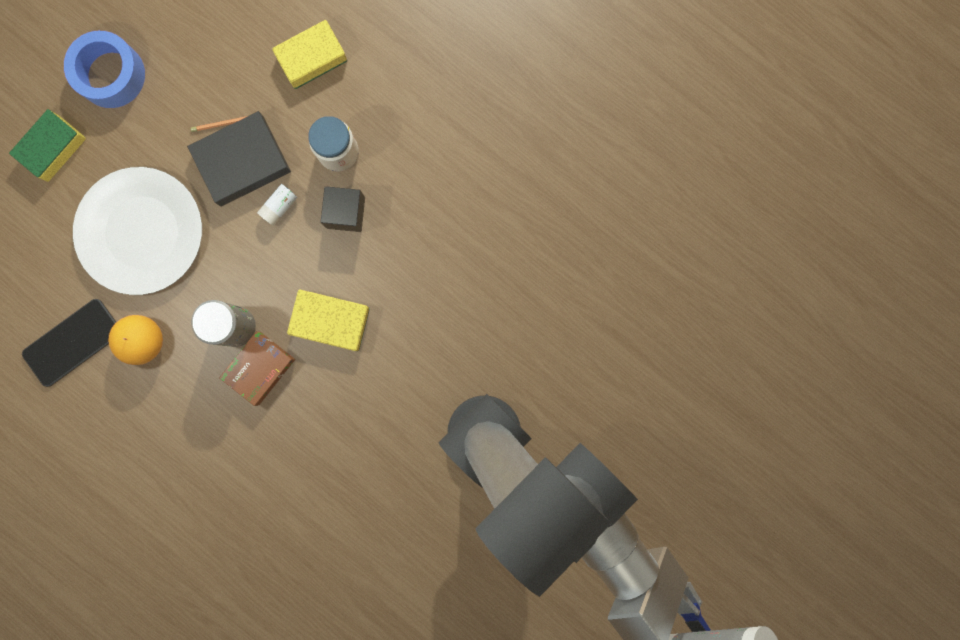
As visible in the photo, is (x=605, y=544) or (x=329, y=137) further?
(x=329, y=137)

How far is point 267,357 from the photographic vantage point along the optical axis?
4.402 feet

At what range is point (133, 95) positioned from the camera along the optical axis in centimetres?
138.9

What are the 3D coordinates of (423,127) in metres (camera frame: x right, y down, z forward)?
(-0.093, -0.316, 1.397)

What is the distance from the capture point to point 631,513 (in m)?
1.359

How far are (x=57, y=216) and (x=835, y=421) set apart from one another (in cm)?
130.3

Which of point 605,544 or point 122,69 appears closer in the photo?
point 605,544

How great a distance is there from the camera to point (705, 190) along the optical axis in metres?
1.392

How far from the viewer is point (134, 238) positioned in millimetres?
1380

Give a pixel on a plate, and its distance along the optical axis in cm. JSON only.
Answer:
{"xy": [137, 230], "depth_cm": 138.1}

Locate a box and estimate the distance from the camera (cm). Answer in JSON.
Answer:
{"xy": [257, 368], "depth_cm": 134.1}

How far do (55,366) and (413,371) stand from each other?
1.879 ft

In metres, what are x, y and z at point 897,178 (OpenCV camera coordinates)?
(0.684, -0.232, 1.394)

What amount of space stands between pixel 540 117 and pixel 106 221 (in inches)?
28.61

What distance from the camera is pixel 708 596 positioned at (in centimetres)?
135.1

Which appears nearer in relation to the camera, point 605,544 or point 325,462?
point 605,544

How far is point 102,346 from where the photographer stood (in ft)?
4.480

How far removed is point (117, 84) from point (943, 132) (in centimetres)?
133.9

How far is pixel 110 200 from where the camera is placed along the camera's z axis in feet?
4.525
